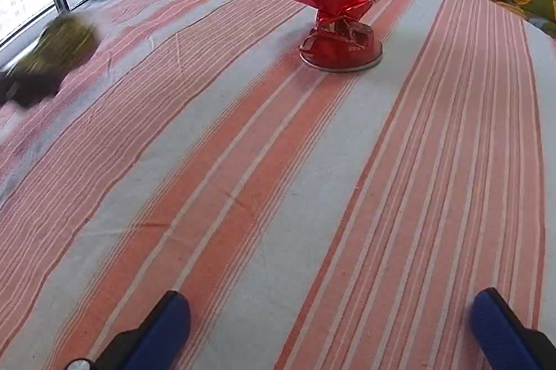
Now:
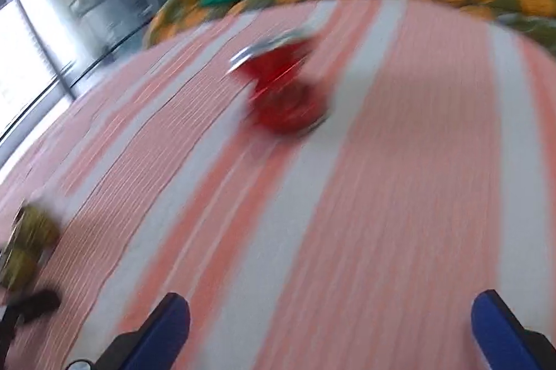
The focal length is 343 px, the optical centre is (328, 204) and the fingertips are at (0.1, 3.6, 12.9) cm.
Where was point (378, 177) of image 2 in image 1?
[430, 127]
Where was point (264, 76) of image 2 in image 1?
[327, 5]
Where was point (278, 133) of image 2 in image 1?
[326, 67]
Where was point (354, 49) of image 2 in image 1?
[400, 12]
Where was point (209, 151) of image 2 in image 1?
[250, 69]
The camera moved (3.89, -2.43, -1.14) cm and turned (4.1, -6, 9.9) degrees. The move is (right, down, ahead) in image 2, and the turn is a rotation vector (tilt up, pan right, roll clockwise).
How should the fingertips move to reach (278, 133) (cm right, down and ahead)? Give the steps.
In image 1: (326, 67)
Lens distortion: small
Corrected for the turn = (326, 67) rotated by (-4.1, 6, -9.9) degrees = (341, 94)
Disparity in x = 341 - 278 = 63 px
Pixels from centre = 341 - 328 = 13 px
Depth = (focal length × move right - pixels from centre × move ahead) / disparity = (343 × 3.89 - 13 × (-1.14)) / 63 = (1334.27 - (-14.82)) / 63 = 1349.09 / 63 = 21.4 cm
Right of the camera = (x - centre x) × depth / focal length = (278 - 328) × 21.4 / 343 = -3.1 cm
Down from the camera = (y - centre y) × depth / focal length = (133 - 204) × 21.4 / 343 = -4.4 cm
Offset = (right, down, depth) - fingertips = (-3.1, -4.4, 21.4) - (0.1, 3.6, 12.9) = (-3.2, -8.0, 8.5) cm
Would closing now pinch that exact spot? no
